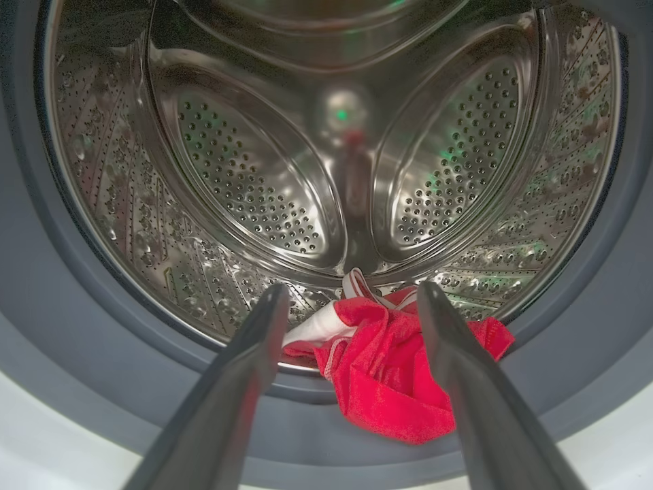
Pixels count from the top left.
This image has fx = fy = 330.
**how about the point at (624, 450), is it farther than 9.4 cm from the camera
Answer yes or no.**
Yes.

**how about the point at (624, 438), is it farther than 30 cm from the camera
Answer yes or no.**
No.

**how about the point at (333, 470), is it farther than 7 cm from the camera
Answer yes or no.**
Yes.

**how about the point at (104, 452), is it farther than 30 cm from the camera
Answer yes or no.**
No.

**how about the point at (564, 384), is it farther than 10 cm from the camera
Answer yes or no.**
Yes.

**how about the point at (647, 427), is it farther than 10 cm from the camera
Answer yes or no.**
Yes.

